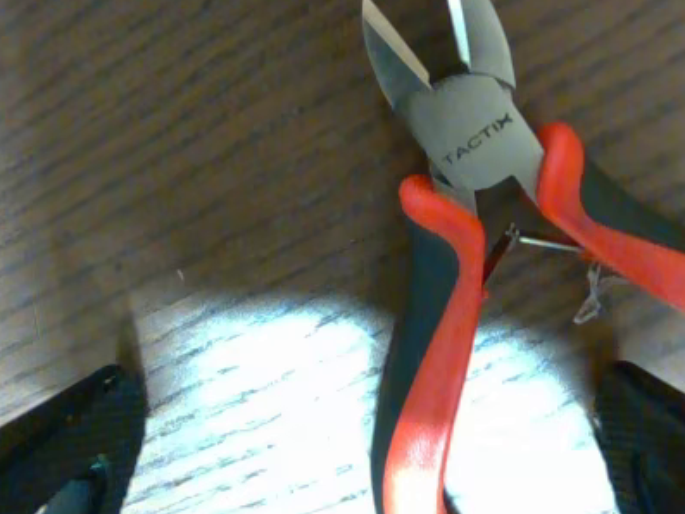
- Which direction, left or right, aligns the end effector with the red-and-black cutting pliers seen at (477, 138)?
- right
